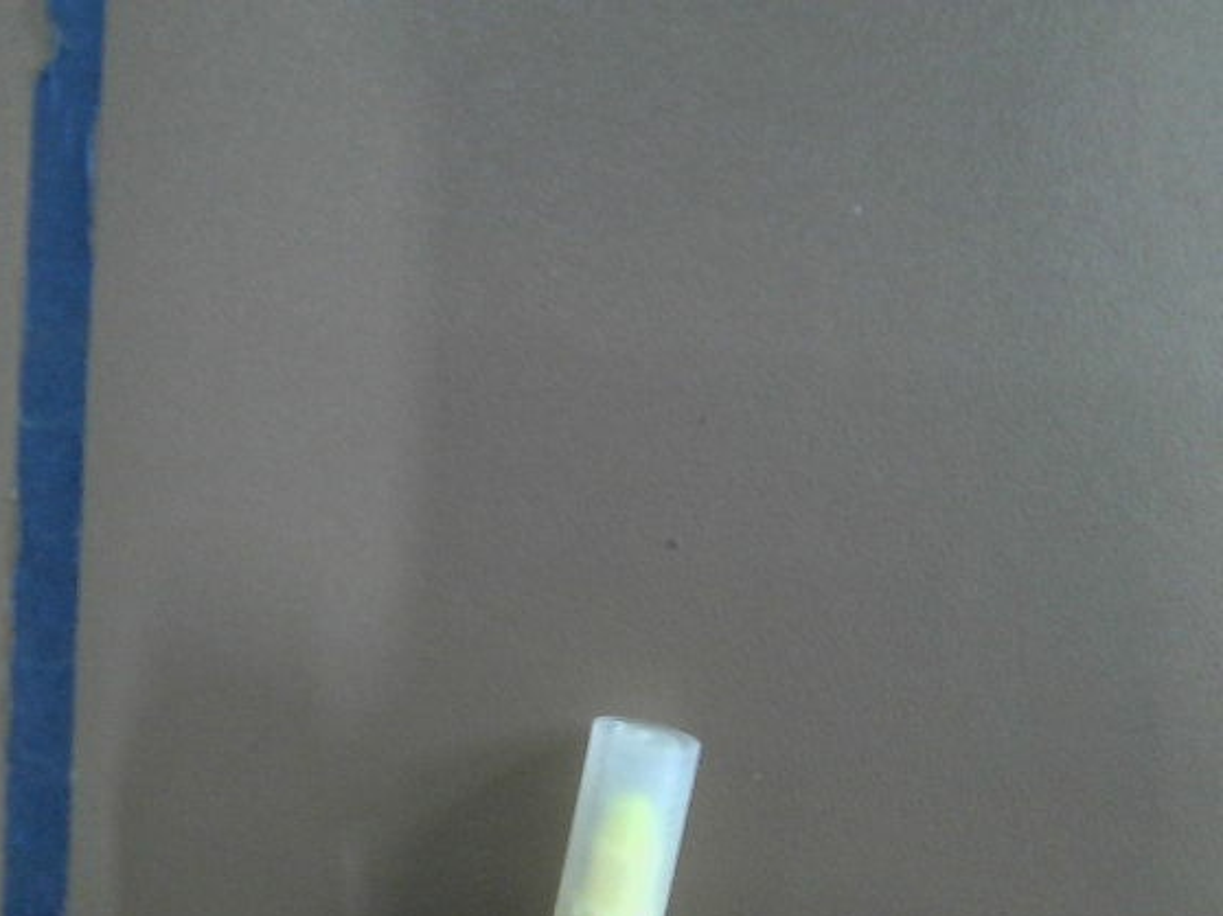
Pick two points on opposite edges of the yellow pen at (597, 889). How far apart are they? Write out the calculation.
Real span ~ 1.6 cm
Edges: (560, 881), (667, 904)
Apparent span = sqrt((667 - 560)**2 + (904 - 881)**2) = 109 px
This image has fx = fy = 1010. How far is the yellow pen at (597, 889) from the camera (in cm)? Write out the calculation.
Depth = focal length * real span / apparent span = 1010 * 1.6 / 109 = 14.8 cm
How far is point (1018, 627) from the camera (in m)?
0.153
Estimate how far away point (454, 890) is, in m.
0.155
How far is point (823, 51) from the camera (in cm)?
14.9
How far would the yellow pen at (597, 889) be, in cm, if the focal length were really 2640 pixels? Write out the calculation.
Depth = focal length * real span / apparent span = 2640 * 1.6 / 109 = 38.8 cm
